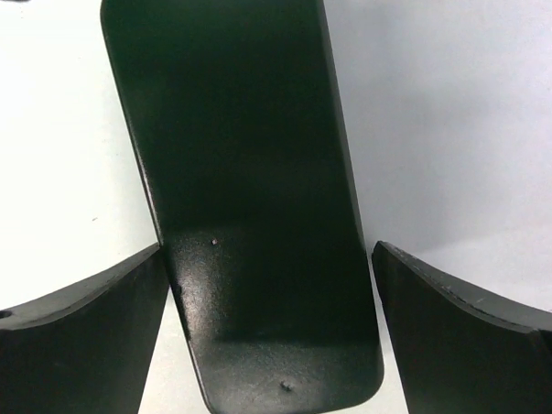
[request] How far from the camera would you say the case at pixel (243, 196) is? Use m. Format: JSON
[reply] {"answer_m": 0.120}
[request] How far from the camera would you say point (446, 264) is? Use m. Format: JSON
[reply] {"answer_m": 0.154}
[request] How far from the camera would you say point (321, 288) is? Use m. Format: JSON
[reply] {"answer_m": 0.126}
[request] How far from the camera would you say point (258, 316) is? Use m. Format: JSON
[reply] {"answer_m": 0.128}
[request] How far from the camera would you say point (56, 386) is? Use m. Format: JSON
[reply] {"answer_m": 0.071}
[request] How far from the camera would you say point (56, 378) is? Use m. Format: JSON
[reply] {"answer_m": 0.070}
